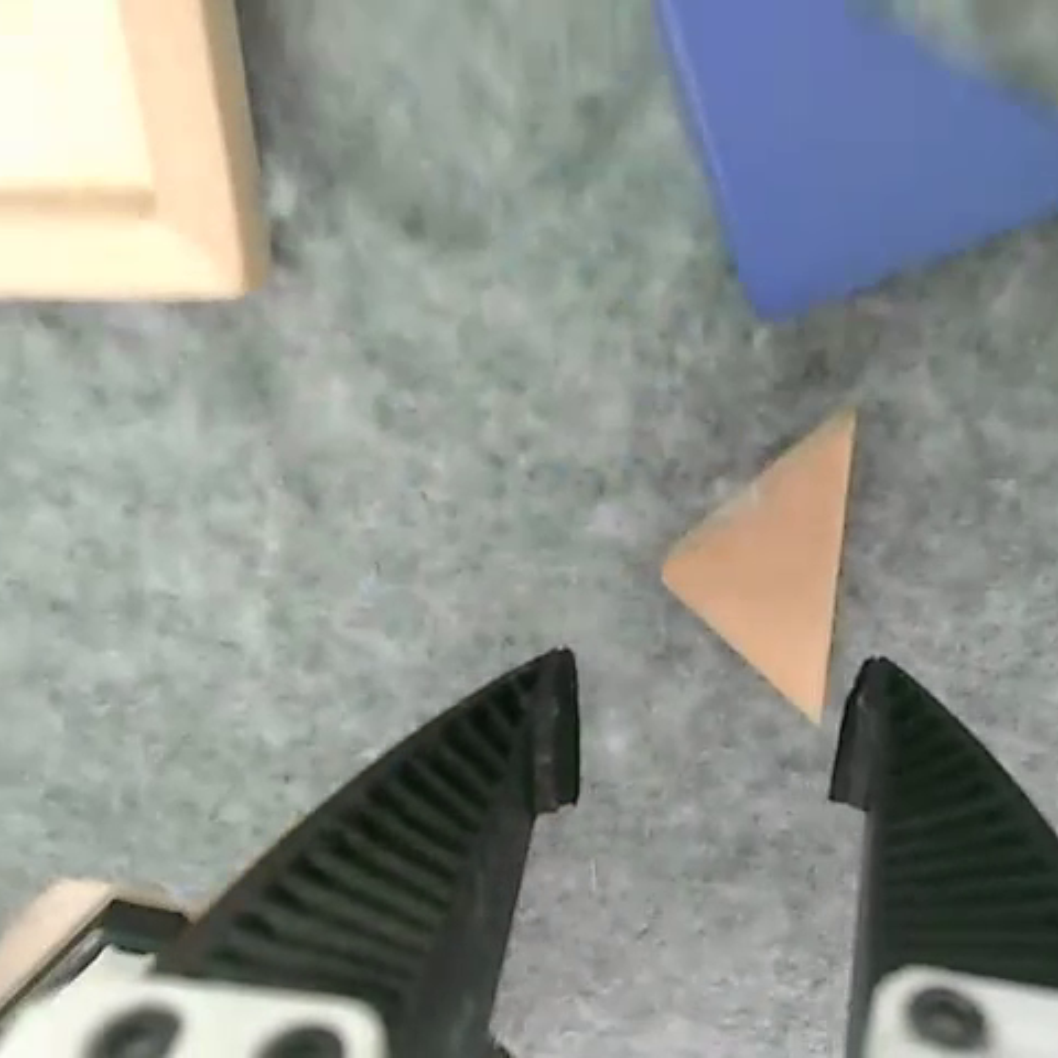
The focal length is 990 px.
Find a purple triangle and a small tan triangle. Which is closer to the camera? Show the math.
Purple triangle: pixel (854, 144), depth ≈ 11.6 cm
Small tan triangle: pixel (776, 565), depth ≈ 14.4 cm
Compare the depths: 11.6 < 14.4
Closer: purple triangle
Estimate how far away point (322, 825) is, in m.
0.094
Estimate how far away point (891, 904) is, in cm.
8.7
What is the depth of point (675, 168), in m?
0.123
